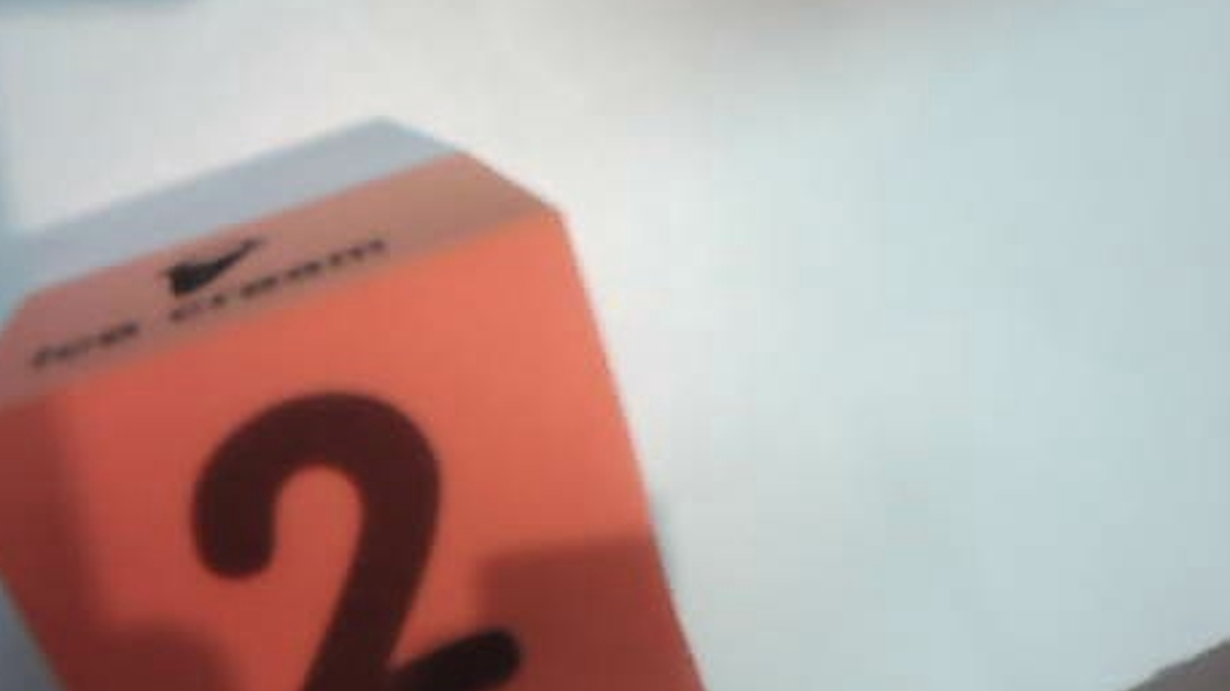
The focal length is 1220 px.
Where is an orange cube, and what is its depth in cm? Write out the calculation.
Pixel: (289, 474)
Opposite edges: (43, 649), (614, 398)
Size in the image = √((614 - 43)² + (649 - 398)²) = 624 px
Real size ≈ 4.9 cm
Distance from the camera = focal length × real size / size in the image = 1220 × 4.9 / 624 = 9.6 cm
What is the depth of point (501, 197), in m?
0.110
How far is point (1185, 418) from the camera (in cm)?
18.7
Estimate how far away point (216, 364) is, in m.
0.093
